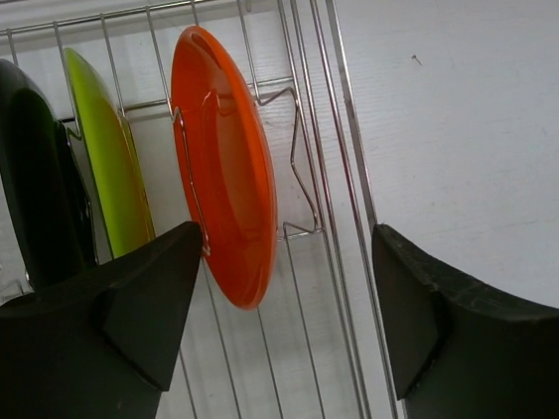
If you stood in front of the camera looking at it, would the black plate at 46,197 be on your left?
No.

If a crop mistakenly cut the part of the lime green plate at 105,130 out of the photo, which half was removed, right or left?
Left.

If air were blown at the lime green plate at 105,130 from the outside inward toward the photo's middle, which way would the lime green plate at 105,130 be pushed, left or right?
Right.

